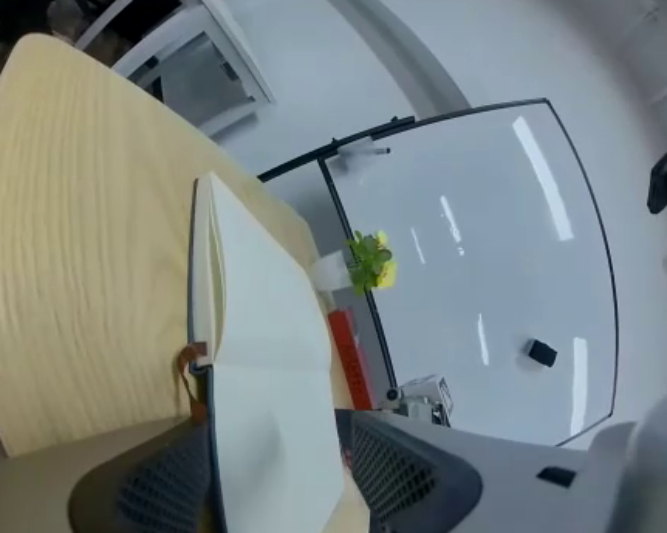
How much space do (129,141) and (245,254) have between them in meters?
0.111

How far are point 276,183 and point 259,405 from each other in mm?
1059

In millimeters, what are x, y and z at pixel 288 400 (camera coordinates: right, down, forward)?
(-32, 103, 159)

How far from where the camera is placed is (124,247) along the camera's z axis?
3.21 inches

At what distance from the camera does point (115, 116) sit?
0.304 ft

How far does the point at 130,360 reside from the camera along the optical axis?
0.065 metres

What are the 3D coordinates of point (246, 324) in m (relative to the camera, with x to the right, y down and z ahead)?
(-0.056, 0.037, 0.141)

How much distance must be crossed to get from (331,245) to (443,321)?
533 millimetres

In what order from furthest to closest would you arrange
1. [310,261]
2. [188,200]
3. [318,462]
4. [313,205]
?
[313,205], [310,261], [318,462], [188,200]

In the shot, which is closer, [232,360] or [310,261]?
[232,360]

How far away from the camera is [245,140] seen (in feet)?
3.618

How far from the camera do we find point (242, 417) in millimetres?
104

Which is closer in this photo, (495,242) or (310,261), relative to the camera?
(310,261)

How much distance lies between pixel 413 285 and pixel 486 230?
277mm

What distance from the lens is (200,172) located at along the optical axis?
0.572 feet

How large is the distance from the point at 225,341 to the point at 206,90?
1655 millimetres

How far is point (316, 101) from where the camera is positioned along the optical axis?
3.525 ft

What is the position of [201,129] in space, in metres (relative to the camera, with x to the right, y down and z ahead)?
(-0.609, -0.699, 0.970)

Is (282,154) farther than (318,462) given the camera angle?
Yes

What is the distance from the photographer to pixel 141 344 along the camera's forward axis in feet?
0.240

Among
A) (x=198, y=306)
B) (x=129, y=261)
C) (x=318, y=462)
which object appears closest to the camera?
(x=129, y=261)

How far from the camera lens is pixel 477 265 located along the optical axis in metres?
0.656

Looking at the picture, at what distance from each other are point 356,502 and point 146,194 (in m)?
0.453
